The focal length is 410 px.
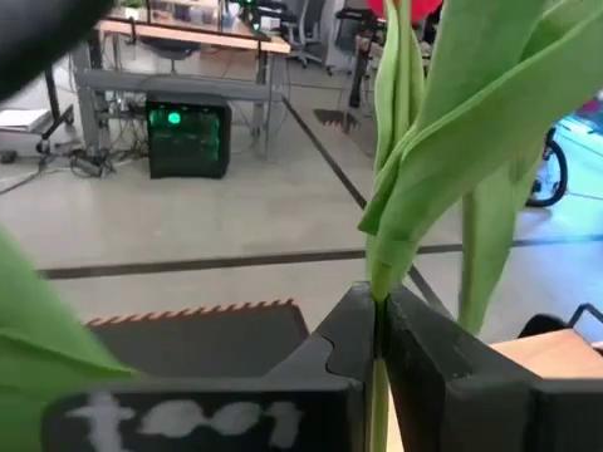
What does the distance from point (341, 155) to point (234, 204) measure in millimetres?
1273

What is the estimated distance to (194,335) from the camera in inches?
62.40

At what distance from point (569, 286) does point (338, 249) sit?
138.8 centimetres

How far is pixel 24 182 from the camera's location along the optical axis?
2465 mm

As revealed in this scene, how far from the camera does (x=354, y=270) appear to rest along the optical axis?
2125 millimetres

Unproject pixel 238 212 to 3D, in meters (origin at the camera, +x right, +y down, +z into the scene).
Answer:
(-0.370, -0.078, 2.484)

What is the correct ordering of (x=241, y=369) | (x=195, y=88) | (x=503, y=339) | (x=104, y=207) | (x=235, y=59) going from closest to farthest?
(x=241, y=369) → (x=503, y=339) → (x=104, y=207) → (x=195, y=88) → (x=235, y=59)

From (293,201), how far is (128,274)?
1.120 m

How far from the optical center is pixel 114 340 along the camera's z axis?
1520 millimetres

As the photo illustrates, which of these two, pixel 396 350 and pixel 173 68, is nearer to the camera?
pixel 396 350

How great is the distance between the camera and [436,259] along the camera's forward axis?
231.7cm

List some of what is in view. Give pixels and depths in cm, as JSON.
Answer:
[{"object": "green tulip stem", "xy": [385, 271], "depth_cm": 9.8}]

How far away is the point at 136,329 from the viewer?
1579mm

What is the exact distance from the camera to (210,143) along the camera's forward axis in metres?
2.761

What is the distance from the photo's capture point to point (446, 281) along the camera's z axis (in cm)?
213.2

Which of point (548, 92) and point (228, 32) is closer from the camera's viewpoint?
point (548, 92)

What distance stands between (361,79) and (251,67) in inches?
45.63

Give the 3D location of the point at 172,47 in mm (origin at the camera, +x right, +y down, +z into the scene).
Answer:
(-852, -1197, 2824)
